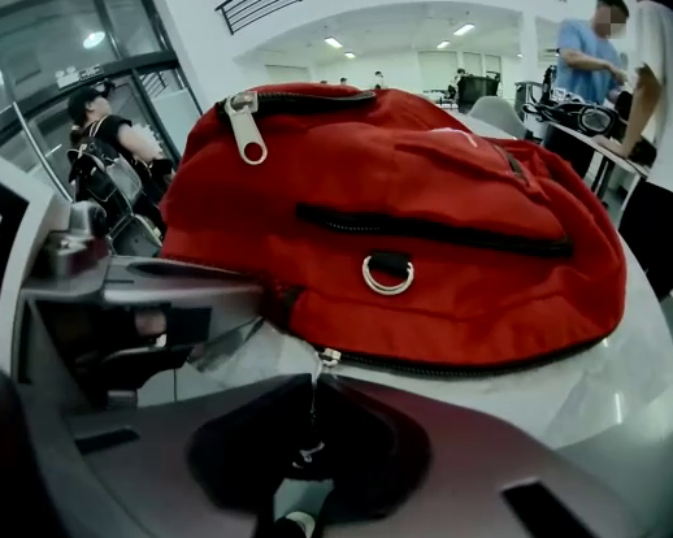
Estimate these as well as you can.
| the slider located at (330, 360) distance from viewpoint | 4 in |
| the surface at (198, 116) depth (from camera) | 95 in |
| the surface at (360, 330) → the slider located at (330, 360) length | 1 in |
| the surface at (360, 330) camera distance | 4 in |
| camera depth of the surface at (283, 300) | 5 in |
